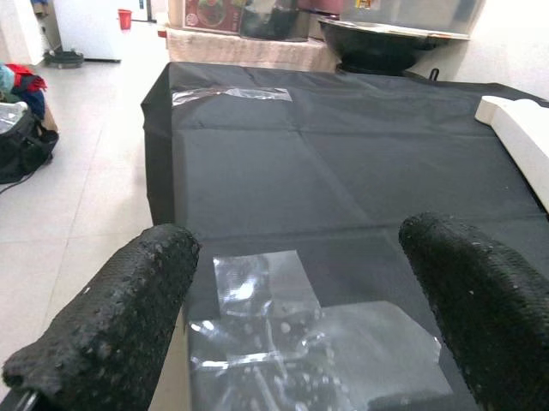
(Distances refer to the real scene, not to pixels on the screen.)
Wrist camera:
How much distance lies between the spot at (388, 203) and the spot at (475, 294), point to point?
Answer:
Approx. 9.4 in.
In this picture, how far from the camera is the spot at (475, 294)?
Answer:
Approx. 2.8 in.
Estimate depth: the spot at (229, 238).
Answer:
Approx. 9.4 in.
Let me know the depth of the spot at (355, 303).
Answer:
Approx. 7.9 in.
How far from the camera would you say the spot at (282, 189) is?
Answer:
Approx. 11.9 in.
As seen in the photo, which lies farther from the camera: the spot at (297, 28) or the spot at (388, 203)?
Answer:
The spot at (297, 28).
